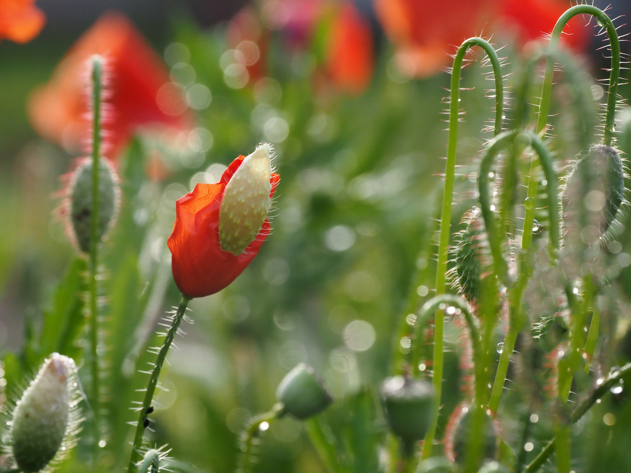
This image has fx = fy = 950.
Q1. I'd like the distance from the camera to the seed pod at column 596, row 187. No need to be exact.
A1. 6 inches

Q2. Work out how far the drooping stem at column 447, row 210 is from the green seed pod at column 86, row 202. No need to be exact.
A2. 3 inches

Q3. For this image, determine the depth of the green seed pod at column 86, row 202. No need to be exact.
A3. 8 inches

